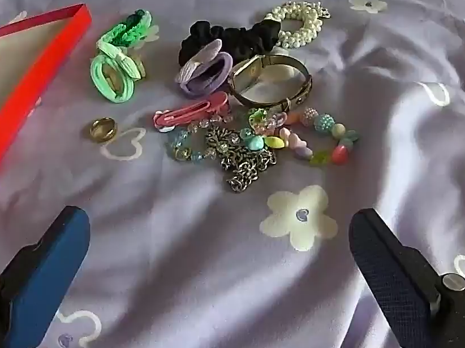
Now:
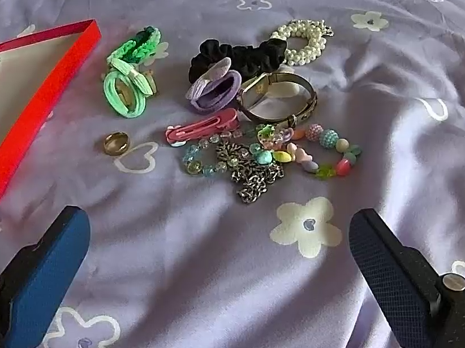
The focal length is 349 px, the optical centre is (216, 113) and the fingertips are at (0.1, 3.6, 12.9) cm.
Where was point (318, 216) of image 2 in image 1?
[312, 206]
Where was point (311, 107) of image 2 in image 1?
[305, 90]
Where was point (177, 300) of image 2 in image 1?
[163, 295]
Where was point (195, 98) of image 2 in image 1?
[184, 81]
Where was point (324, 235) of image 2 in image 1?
[319, 226]
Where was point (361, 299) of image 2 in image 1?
[358, 297]
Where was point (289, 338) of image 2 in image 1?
[281, 337]
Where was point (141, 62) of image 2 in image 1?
[130, 46]
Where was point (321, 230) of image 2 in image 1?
[314, 221]
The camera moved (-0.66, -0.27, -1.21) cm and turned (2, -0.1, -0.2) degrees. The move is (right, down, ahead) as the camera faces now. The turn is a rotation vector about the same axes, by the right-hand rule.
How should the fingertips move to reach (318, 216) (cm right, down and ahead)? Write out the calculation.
In image 1: (312, 206)
Lens distortion: small
With the camera's turn undone = (312, 206) rotated by (-2, 0.1, 0.2) degrees = (313, 220)
Shift in x = 313 - 318 = -5 px, too small to triangulate
Depth by eye ≈ 19.2 cm
Right of the camera ≈ 6.0 cm
Down from the camera ≈ 6.0 cm
Offset = (right, down, depth) - fingertips = (6.0, 6.0, 19.2) - (0.1, 3.6, 12.9) = (5.9, 2.4, 6.3) cm
Would the fingertips close on that exact spot? no
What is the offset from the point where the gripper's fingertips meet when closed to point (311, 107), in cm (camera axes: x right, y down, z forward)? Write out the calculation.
In image 1: (305, 90)
Lens distortion: small
With the camera's turn undone = (305, 90) rotated by (-2, 0.1, 0.2) degrees = (306, 103)
Shift in x = 306 - 311 = -5 px, too small to triangulate
Depth by eye ≈ 26.9 cm
Right of the camera ≈ 7.5 cm
Down from the camera ≈ -0.5 cm
Offset = (right, down, depth) - fingertips = (7.5, -0.5, 26.9) - (0.1, 3.6, 12.9) = (7.4, -4.1, 14.0) cm
Would the fingertips close on that exact spot? no
